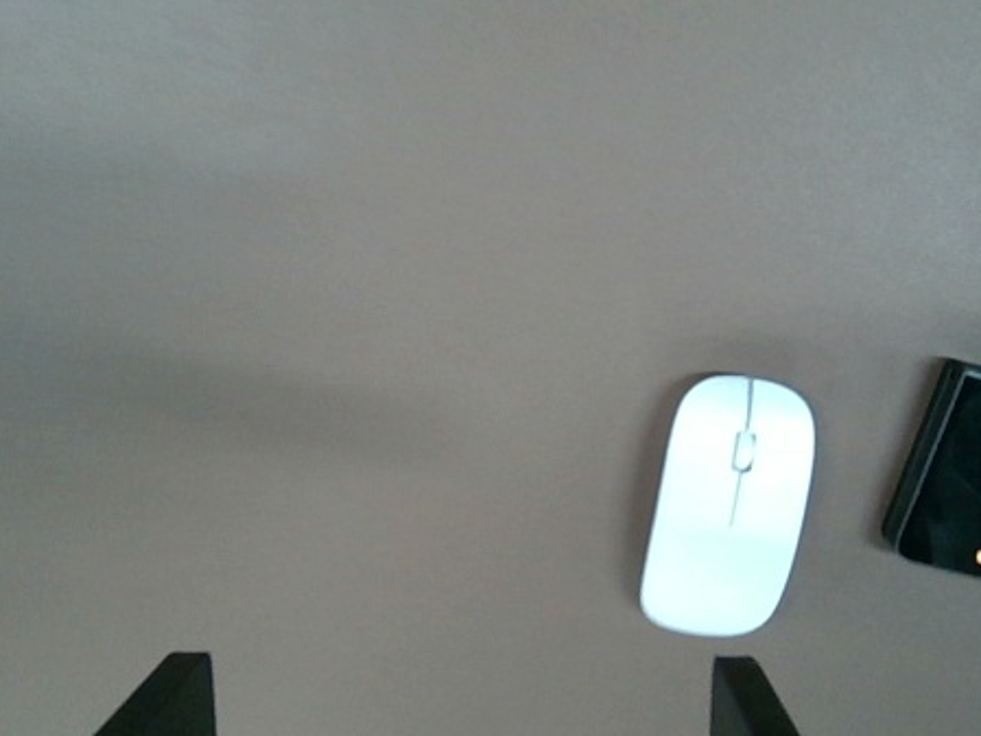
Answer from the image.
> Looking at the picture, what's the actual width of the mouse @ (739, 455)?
5.7 cm
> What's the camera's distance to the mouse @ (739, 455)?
32.4 cm
